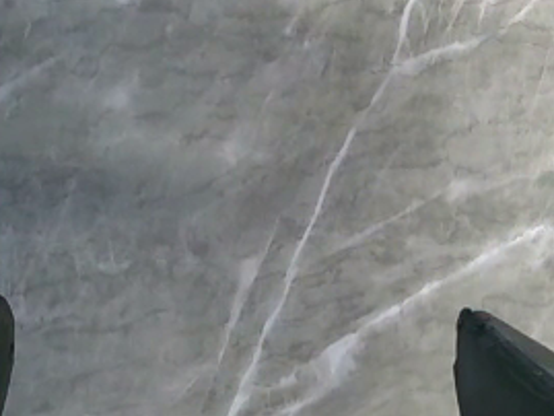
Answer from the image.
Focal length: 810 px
How far off is the point at <19, 246> from whoever took this picture?
=> 0.228 meters
How far off is the point at <233, 147> from whoever took this picture?
=> 0.237 meters
How far off is the point at <433, 5> from whoever took this picture?
=> 0.243 meters
How far off is the point at <5, 165> from whoever took this picture?
=> 0.221 meters
How far off is the point at <130, 314> from whoever took this picture?
=> 0.241 meters
